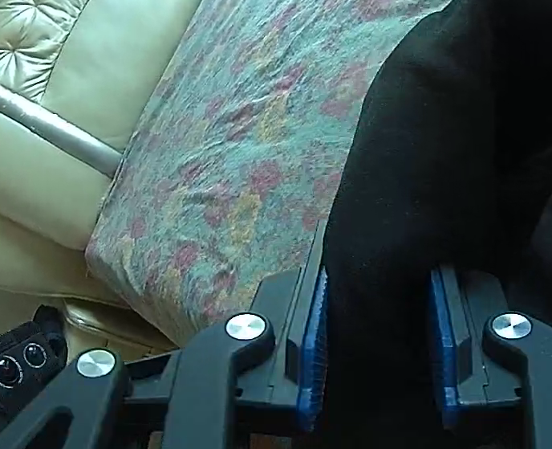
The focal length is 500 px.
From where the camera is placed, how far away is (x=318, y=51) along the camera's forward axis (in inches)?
24.55

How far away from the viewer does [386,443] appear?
112 millimetres

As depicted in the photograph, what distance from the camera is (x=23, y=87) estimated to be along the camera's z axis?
3.666ft

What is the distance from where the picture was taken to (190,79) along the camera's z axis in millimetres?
1048

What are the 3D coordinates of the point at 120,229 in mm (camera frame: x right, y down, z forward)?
(-333, 22, 1028)

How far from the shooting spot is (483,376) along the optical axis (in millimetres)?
75

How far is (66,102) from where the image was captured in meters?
1.16

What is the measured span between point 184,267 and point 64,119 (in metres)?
0.67

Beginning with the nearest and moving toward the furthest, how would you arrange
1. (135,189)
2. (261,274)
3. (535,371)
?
(535,371) → (261,274) → (135,189)

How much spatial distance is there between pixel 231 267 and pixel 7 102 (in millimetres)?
852

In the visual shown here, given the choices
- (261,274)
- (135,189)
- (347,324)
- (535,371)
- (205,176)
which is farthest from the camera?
(135,189)

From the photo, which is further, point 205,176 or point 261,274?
point 205,176

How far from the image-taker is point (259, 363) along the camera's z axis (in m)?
0.09

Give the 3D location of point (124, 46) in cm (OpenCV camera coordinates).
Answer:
(-41.7, -44.4, 121.2)

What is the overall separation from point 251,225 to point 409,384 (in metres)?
0.50

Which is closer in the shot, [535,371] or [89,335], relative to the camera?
[535,371]

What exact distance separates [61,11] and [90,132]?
0.34 m

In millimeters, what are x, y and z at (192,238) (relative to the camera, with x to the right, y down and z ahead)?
(-126, 23, 737)

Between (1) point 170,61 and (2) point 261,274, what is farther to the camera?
(1) point 170,61

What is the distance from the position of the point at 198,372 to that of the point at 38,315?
1.42 m

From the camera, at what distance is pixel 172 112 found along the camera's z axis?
1056 millimetres

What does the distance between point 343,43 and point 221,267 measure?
1.052 feet

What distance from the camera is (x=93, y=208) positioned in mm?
1192
